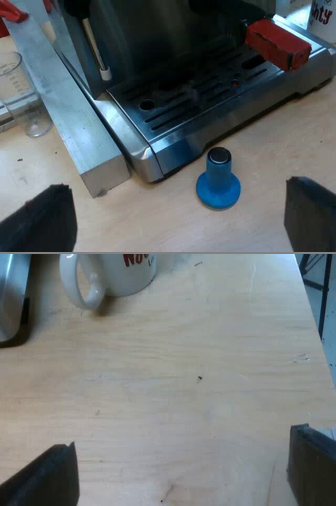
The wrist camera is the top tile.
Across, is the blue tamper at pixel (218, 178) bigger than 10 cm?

nope

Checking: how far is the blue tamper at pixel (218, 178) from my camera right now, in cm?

33.0 cm

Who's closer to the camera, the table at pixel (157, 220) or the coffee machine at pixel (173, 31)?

the table

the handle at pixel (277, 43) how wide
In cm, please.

2.5 cm

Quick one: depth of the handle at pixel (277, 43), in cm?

22.4 cm

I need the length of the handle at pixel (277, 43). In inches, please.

2.0 in

